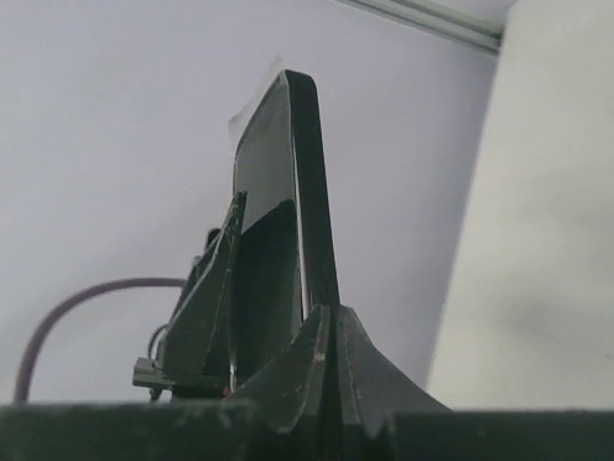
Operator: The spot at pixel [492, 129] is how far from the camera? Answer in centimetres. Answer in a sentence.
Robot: The spot at pixel [492, 129] lies at roughly 62.5 cm from the camera.
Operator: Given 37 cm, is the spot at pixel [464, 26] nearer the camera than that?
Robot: nope
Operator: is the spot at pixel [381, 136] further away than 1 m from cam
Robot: nope
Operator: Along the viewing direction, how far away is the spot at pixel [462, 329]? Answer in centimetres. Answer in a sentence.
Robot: The distance between the lens and the spot at pixel [462, 329] is 56.7 cm.
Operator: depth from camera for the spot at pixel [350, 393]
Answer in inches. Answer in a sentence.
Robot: The spot at pixel [350, 393] lies at roughly 3.2 in from the camera.
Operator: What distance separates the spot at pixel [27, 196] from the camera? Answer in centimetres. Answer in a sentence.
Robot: The distance between the lens and the spot at pixel [27, 196] is 64.2 cm.
